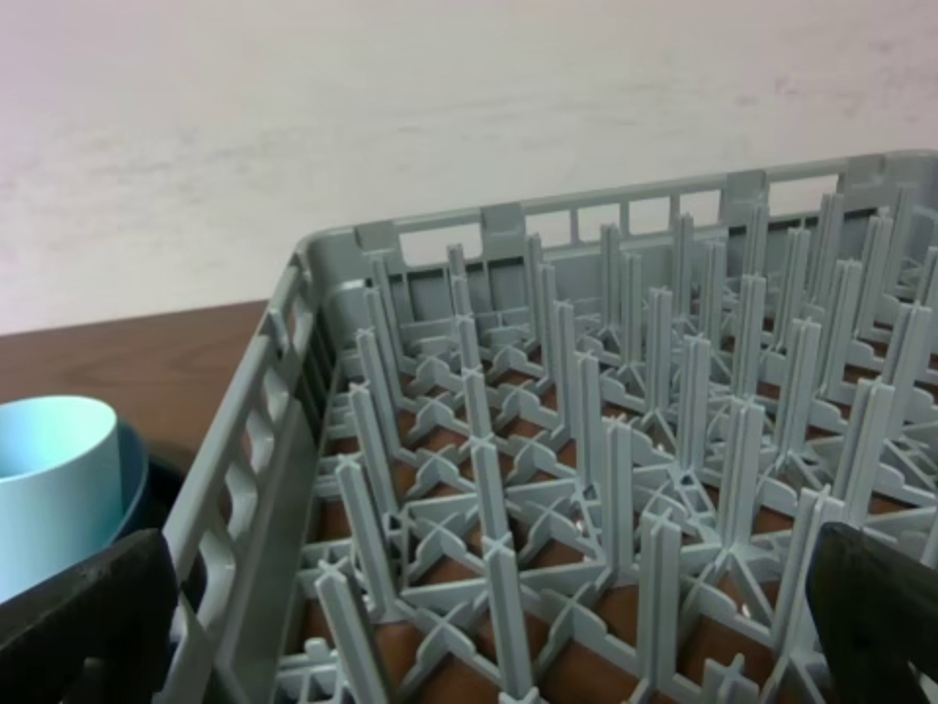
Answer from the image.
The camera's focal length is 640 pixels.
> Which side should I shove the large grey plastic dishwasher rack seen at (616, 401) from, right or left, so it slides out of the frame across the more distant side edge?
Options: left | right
right
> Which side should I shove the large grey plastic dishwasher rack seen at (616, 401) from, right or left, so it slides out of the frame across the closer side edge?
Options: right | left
left
